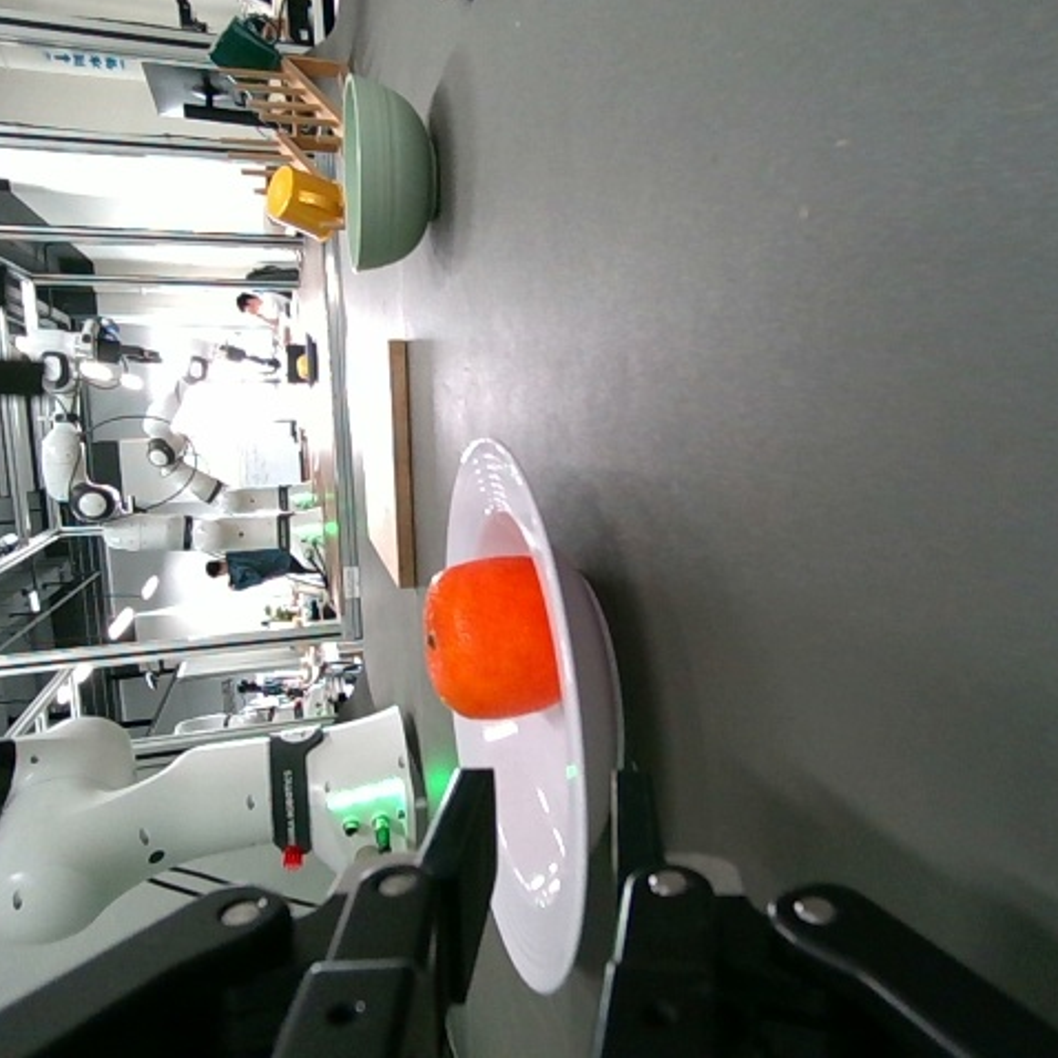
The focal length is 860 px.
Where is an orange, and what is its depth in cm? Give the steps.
Pixel: (494, 640)
Endpoints: (478, 561), (500, 719)
Size in pixels = √((500 - 478)² + (719 - 561)²) = 160 px
Real size ≈ 6.2 cm
Distance from the camera = focal length · real size / size in pixels = 860 · 6.2 / 160 = 33.3 cm
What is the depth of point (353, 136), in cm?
62.6
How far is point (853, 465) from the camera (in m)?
0.181
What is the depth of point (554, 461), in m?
0.379
